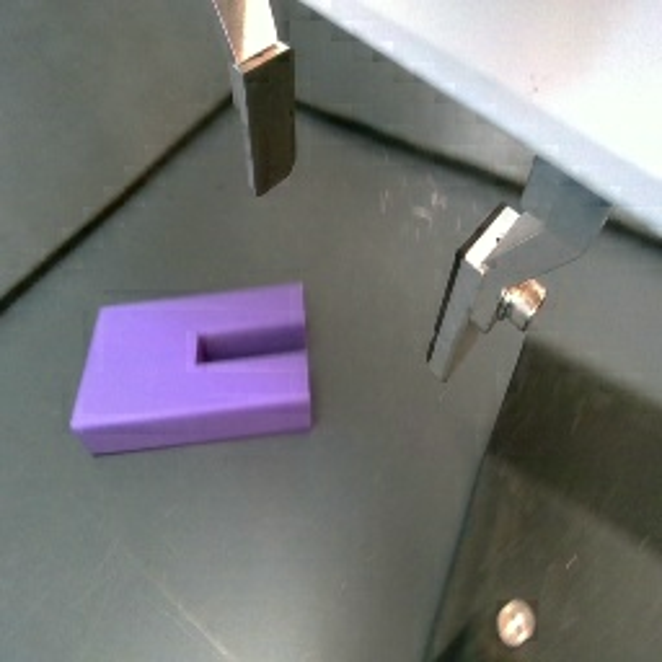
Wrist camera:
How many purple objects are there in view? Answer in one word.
One
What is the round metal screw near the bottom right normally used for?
It is normally used to fasten parts together.
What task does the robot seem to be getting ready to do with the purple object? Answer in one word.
Grasping
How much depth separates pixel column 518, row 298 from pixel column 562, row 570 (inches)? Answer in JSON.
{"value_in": 1.4}
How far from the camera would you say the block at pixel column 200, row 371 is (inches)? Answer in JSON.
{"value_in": 7.0}
